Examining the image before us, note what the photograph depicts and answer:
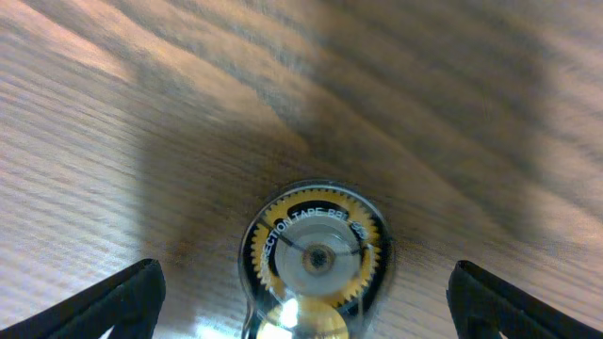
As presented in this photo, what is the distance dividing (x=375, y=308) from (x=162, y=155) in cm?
9.0

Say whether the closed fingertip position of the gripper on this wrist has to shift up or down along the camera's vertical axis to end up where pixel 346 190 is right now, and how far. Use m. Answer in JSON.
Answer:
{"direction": "up", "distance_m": 0.027}

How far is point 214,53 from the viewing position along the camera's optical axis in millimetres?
97

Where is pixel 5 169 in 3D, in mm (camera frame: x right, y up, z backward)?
(-96, 0, -98)

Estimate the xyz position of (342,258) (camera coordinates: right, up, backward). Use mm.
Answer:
(12, -27, -93)

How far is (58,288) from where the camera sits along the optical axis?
103mm

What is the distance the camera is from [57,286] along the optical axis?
0.102 meters

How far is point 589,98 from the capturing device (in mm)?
103

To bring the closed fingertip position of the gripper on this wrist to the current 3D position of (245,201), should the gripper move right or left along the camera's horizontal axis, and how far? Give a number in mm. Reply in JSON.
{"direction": "left", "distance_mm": 18}

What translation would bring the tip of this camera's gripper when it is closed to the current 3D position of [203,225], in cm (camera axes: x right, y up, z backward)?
(-3.2, 1.5, -0.7)

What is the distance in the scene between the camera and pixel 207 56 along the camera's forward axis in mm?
97

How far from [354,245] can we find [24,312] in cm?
11.3

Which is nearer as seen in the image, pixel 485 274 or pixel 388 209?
pixel 485 274

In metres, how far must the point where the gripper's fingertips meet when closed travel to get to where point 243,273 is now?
0.018

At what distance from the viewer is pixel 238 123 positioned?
0.326ft

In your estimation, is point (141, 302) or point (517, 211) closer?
point (141, 302)

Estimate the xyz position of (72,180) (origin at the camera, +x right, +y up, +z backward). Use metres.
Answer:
(-0.076, -0.003, -0.099)

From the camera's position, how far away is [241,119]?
0.326ft

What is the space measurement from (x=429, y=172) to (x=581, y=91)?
5.9cm

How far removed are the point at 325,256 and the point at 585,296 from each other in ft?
0.328

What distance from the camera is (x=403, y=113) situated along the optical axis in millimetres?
101

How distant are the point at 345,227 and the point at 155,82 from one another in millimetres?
75

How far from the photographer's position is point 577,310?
4.38 inches

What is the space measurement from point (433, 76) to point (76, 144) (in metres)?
0.118
